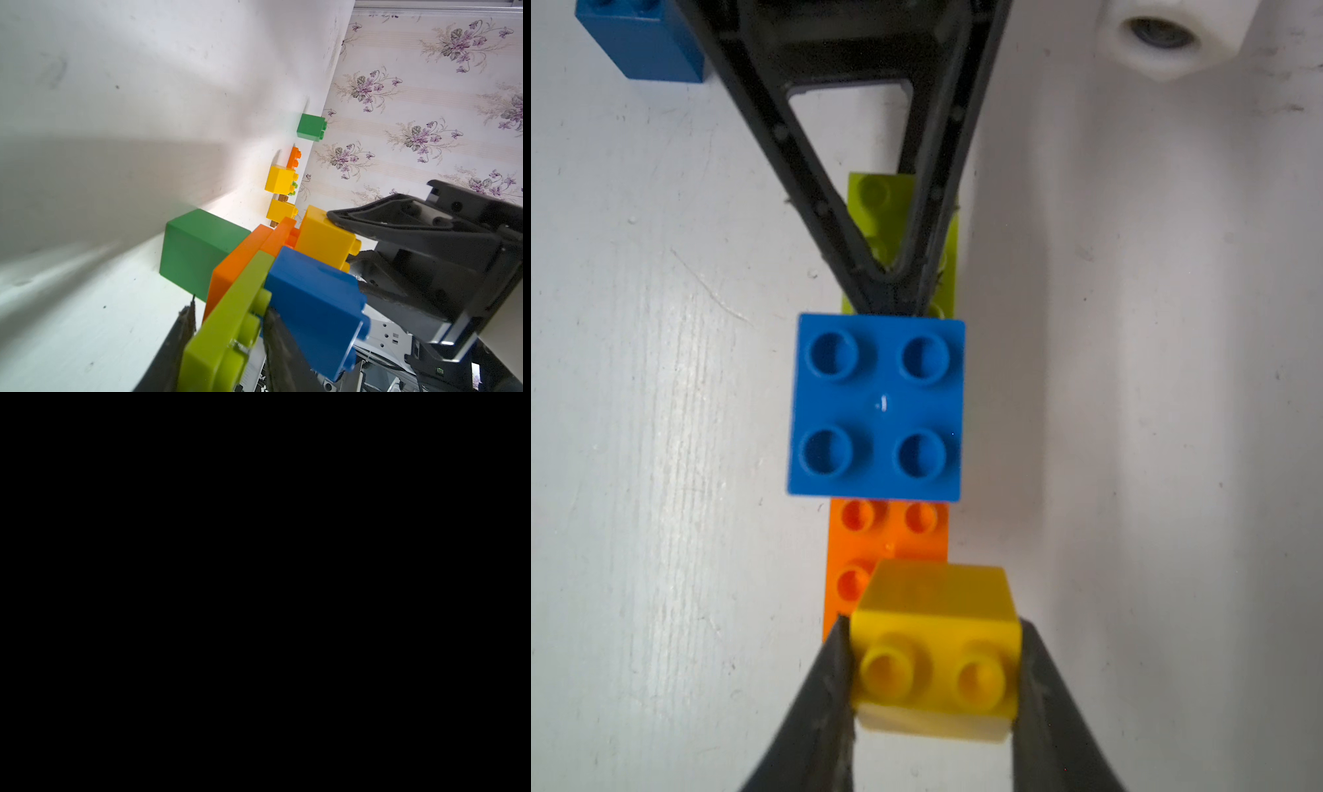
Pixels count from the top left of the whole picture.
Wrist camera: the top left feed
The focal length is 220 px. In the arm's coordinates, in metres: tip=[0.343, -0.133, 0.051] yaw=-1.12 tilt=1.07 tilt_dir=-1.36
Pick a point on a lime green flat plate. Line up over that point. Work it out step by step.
Lime green flat plate: at (225, 339)
Where the gripper would land: (146, 266)
Gap right in the image: about -0.017 m, after correcting for the viewing angle (in raw pixels, the point is right of the landing spot)
Gap up in the image: about 0.031 m, after correcting for the viewing angle (in raw pixels, the point is below the landing spot)
Image right, in the arm's axes = (cos(yaw), sin(yaw)) = (cos(-1.12), sin(-1.12)) = (0.436, -0.900)
Image up, in the arm's axes = (-sin(yaw), cos(yaw)) = (0.900, 0.436)
Move = gap right * image right + gap up * image up = -0.017 * (0.436, -0.900) + 0.031 * (0.900, 0.436) = (0.020, 0.029) m
Target = tip + move = (0.343, -0.133) + (0.020, 0.029) = (0.363, -0.104) m
Distance to move = sqrt(0.020^2 + 0.029^2) = 0.035 m
Already lined up (within 0.02 m)? 0.035 >= 0.02, so no
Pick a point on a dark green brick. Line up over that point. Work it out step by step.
Dark green brick: at (194, 251)
Where the gripper would land: (146, 266)
Gap right in the image: about 0.016 m
Gap up in the image: about 0.004 m
Image right, in the arm's axes = (cos(yaw), sin(yaw)) = (cos(-1.12), sin(-1.12)) = (0.436, -0.900)
Image up, in the arm's axes = (-sin(yaw), cos(yaw)) = (0.900, 0.436)
Move = gap right * image right + gap up * image up = 0.016 * (0.436, -0.900) + 0.004 * (0.900, 0.436) = (0.011, -0.013) m
Target = tip + move = (0.343, -0.133) + (0.011, -0.013) = (0.354, -0.146) m
Distance to move = sqrt(0.011^2 + (-0.013)^2) = 0.017 m
Already lined up (within 0.02 m)? 0.017 < 0.02, so yes
